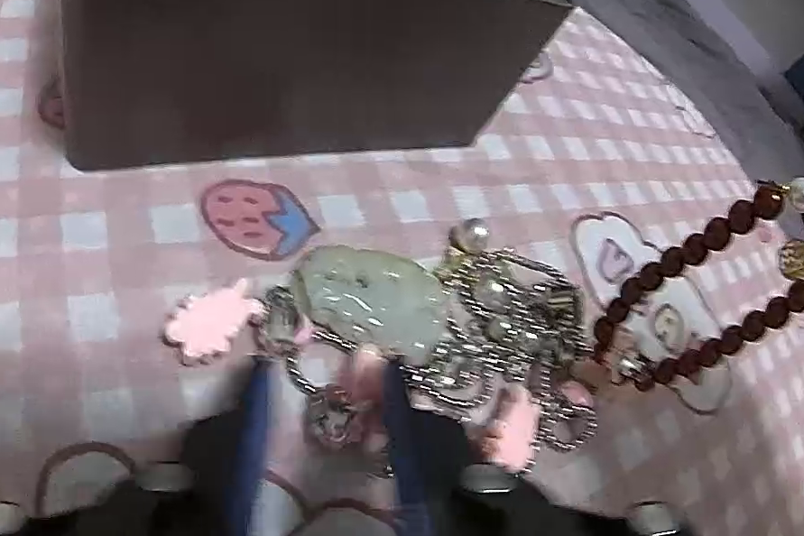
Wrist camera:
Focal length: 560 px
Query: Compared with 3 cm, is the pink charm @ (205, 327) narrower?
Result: yes
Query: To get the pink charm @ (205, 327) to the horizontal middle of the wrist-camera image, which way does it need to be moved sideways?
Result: right
